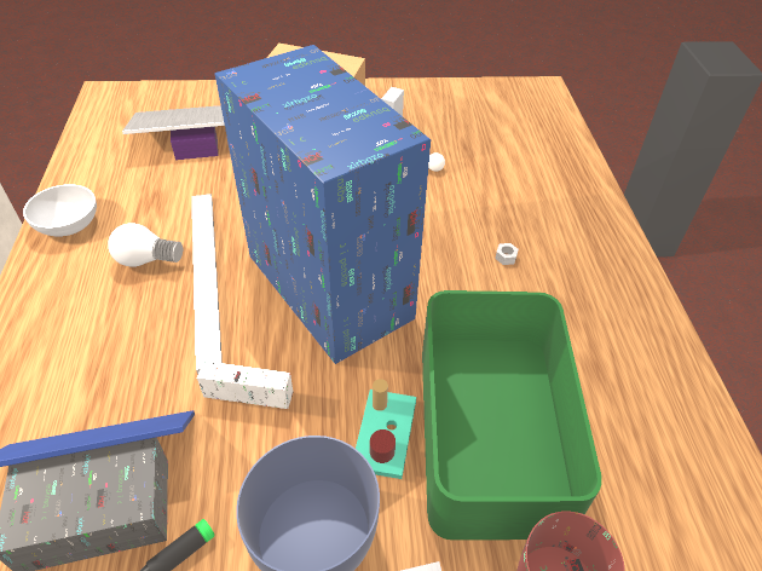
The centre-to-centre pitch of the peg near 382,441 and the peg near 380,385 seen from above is 5.2 cm.
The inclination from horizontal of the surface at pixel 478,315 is 90 deg.
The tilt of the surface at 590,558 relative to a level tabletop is 86 deg.
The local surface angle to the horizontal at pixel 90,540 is 90 deg.
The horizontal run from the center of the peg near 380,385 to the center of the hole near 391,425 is 2.7 cm.
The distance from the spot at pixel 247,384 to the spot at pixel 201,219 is 28.8 cm.
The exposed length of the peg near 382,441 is 2.0 cm.
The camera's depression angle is 49 deg.
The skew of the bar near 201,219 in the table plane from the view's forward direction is 13 deg.
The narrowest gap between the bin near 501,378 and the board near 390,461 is 0.8 cm.
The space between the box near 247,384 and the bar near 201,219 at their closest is 1.1 cm.
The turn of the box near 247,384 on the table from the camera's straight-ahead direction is 81 deg.
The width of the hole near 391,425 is 1.1 cm.
